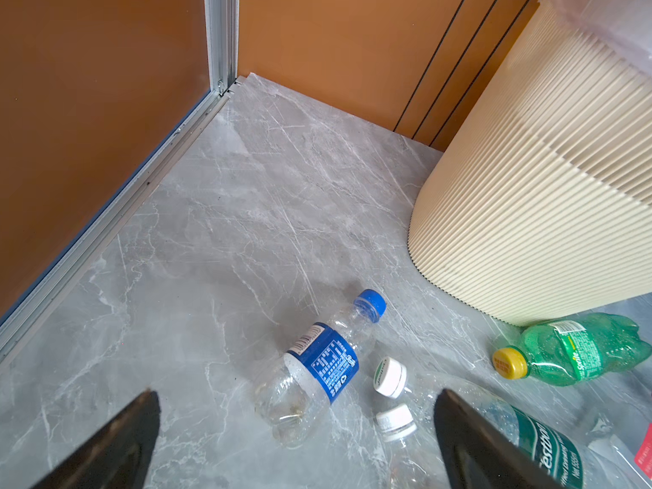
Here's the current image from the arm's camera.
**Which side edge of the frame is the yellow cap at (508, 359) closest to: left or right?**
Right

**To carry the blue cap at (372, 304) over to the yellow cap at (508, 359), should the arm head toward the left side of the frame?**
No

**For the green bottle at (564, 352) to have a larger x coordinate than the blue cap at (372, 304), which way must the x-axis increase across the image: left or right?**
Right

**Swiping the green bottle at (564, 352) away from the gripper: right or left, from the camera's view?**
Right

